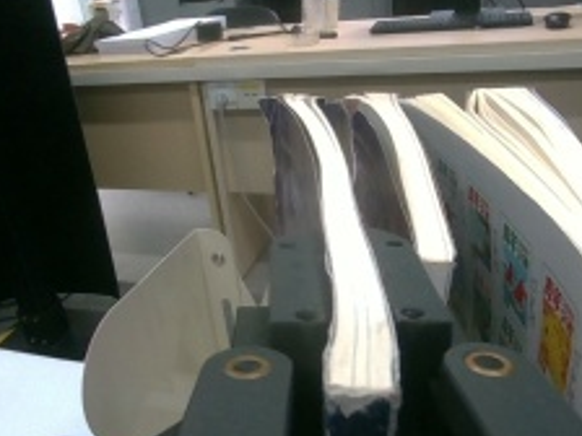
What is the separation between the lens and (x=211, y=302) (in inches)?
15.45

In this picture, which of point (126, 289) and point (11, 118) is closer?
point (11, 118)

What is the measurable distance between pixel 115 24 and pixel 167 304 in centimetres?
182.8

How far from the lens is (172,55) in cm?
165.1

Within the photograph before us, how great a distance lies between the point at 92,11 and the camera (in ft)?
6.594

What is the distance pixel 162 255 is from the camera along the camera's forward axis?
2127 millimetres

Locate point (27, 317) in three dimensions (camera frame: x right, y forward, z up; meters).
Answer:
(-0.751, 1.589, -0.286)

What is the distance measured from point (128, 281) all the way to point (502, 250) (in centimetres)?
190.8

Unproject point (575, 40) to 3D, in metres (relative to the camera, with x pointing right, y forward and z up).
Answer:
(0.646, 1.296, 0.403)

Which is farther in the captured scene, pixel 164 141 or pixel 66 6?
pixel 66 6

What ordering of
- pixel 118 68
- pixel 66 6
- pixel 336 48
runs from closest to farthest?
1. pixel 336 48
2. pixel 118 68
3. pixel 66 6

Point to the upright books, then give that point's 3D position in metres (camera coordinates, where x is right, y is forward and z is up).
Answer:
(518, 237), at (0.069, 0.172, -0.006)

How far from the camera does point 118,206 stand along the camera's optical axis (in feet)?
8.512

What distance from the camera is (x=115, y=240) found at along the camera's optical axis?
228.6 cm

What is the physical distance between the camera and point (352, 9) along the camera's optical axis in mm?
3783

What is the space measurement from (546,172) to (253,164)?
1537mm

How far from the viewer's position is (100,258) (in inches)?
60.39

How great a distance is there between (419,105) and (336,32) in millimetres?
1494
